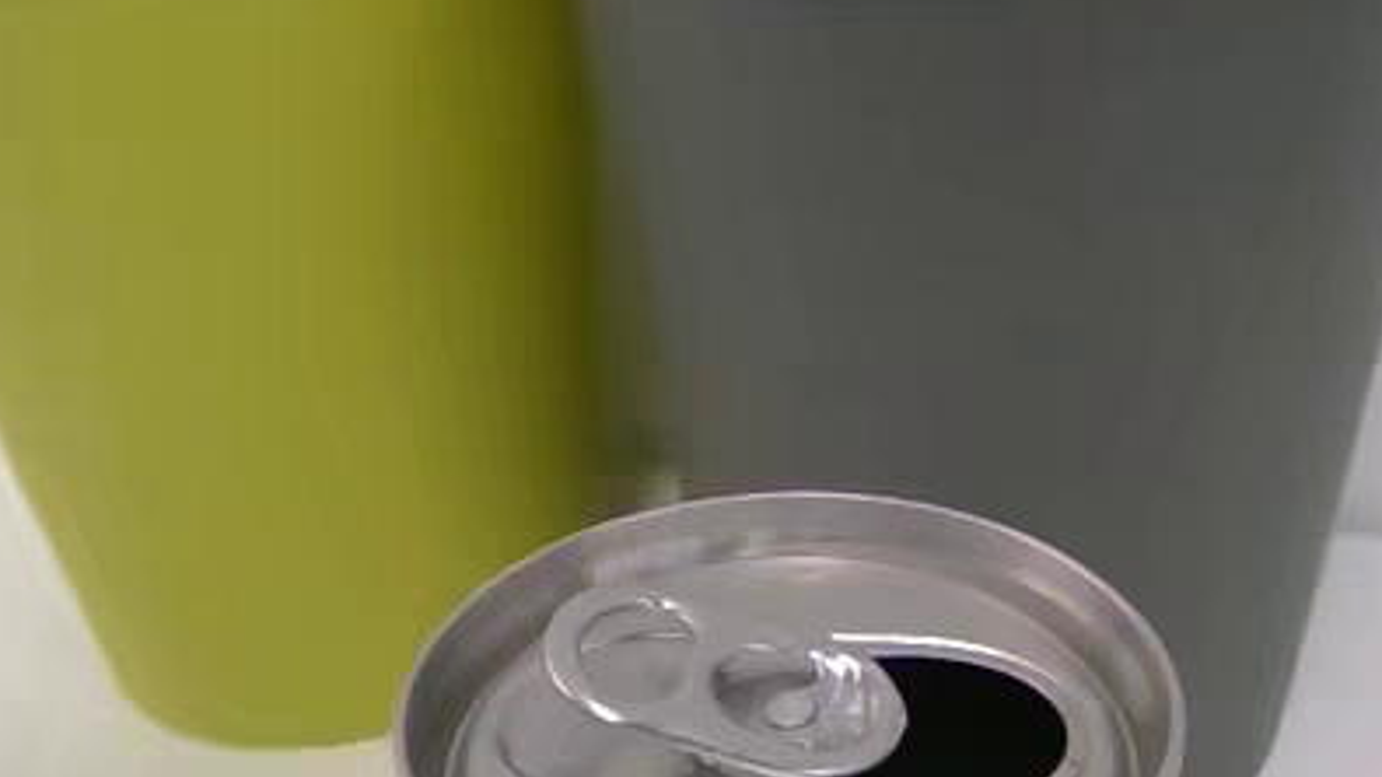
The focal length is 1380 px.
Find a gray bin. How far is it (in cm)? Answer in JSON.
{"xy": [1117, 190], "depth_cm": 23.8}
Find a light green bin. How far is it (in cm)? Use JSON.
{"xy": [278, 250], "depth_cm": 31.3}
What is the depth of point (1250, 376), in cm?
26.9
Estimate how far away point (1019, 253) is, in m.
0.245
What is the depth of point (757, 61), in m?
0.240
